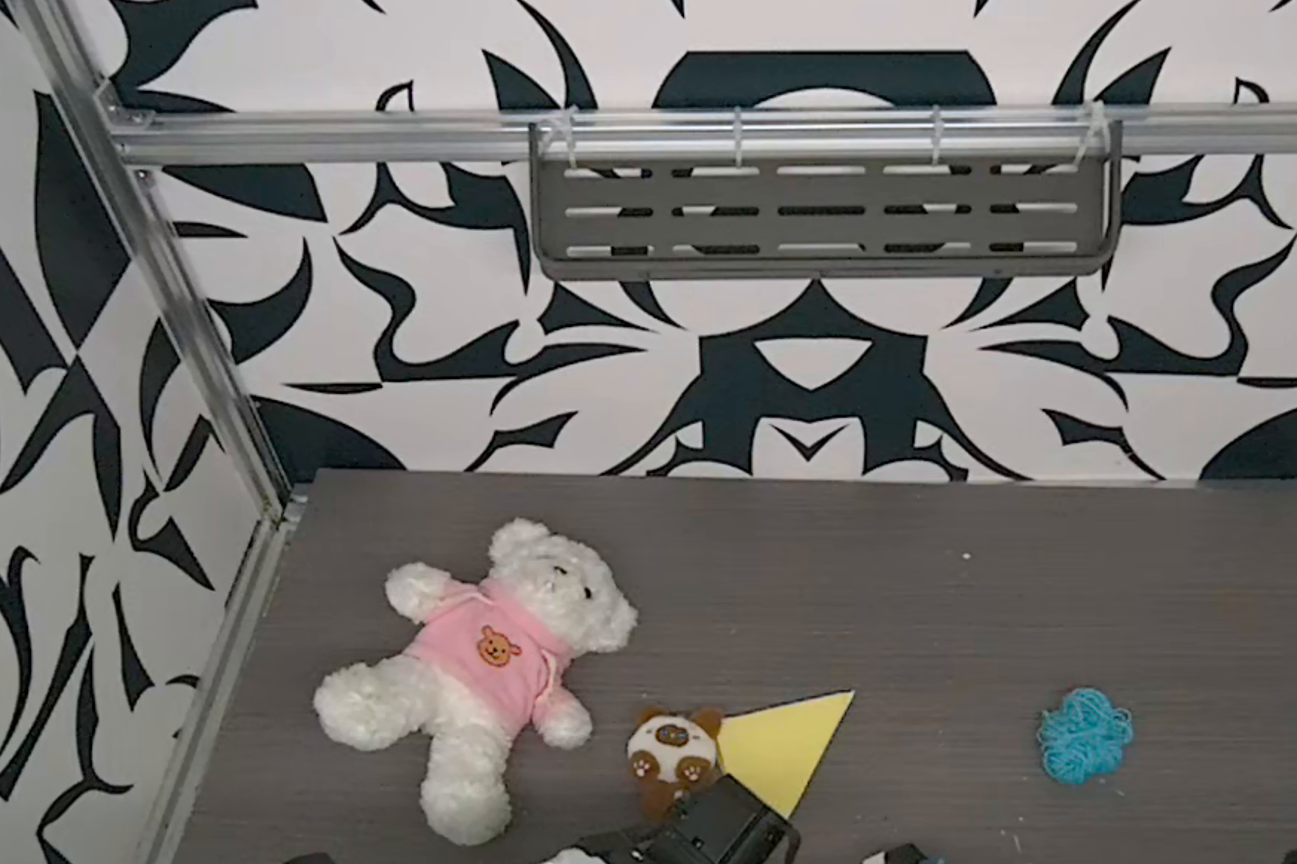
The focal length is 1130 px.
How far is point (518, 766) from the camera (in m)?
0.986
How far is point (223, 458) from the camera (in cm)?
118.1
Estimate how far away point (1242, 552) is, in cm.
119.7
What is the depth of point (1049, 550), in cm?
119.8
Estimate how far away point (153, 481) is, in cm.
104.7
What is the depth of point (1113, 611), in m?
1.138
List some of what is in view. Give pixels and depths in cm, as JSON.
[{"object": "turquoise yarn ball", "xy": [1083, 739], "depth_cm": 99.9}]
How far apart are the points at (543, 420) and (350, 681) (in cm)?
41.5
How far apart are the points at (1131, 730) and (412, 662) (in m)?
0.640
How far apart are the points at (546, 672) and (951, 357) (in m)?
0.514
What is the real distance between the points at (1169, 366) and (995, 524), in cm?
24.1
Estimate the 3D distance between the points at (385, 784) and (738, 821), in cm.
35.4
